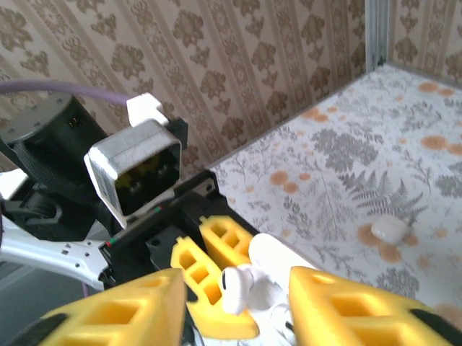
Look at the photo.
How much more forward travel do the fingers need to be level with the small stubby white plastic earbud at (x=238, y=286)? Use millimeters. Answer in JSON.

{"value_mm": 24}

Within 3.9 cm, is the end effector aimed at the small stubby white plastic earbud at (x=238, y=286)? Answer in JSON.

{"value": true}

